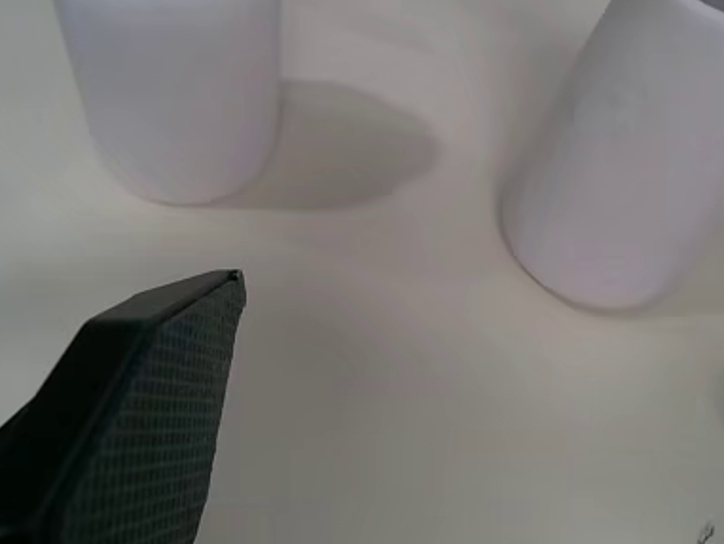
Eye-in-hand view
<question>What's the distance from my viewpoint to the point at (450, 359)?</question>
<answer>It's about 27.9 cm away.</answer>
<question>Which of these two is further from the camera: the point at (158, 196), the point at (575, 82)?</question>
<answer>I'd go with the point at (158, 196).</answer>
<question>distance from camera to the point at (116, 139)?</question>
<answer>Approximately 28.9 cm.</answer>
<question>Along the viewing direction, how far away is the point at (393, 25)?</question>
<answer>It's roughly 38.2 cm from the lens.</answer>
<question>What's the distance to the point at (215, 175) from the camera position?</question>
<answer>It's 30.0 cm away.</answer>
<question>how far away is the point at (395, 50) from the camera in this shot</question>
<answer>The depth is 37.1 cm.</answer>
